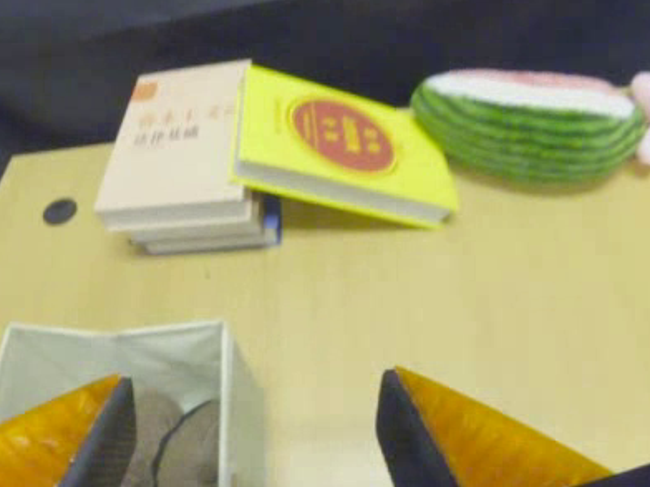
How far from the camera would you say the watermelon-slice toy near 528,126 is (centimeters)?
56.1 cm

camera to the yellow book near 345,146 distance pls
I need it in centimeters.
57.3 cm

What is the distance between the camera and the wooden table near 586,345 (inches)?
19.8 in

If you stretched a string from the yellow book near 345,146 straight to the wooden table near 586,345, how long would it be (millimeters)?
361 mm

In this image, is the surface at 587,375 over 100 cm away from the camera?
No

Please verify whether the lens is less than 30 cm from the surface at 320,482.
No

